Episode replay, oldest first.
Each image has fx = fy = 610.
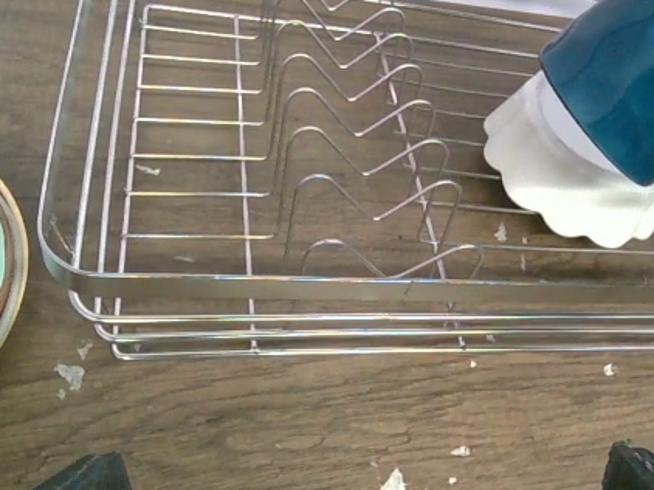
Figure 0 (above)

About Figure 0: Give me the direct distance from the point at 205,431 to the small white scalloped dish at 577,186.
25.8 cm.
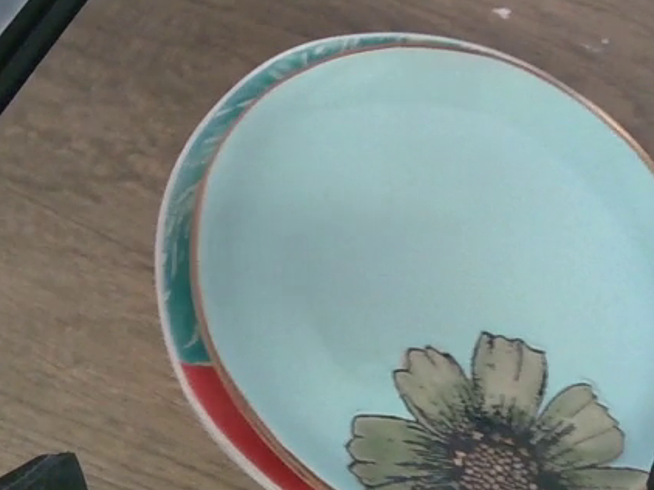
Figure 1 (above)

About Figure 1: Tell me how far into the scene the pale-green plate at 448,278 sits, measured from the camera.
24.2 cm.
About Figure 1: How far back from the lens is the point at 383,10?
35.1 cm.
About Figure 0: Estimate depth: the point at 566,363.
35.4 cm.
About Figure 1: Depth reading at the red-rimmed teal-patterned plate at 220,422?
19.0 cm.
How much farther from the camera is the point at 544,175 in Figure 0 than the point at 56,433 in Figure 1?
12.6 cm.
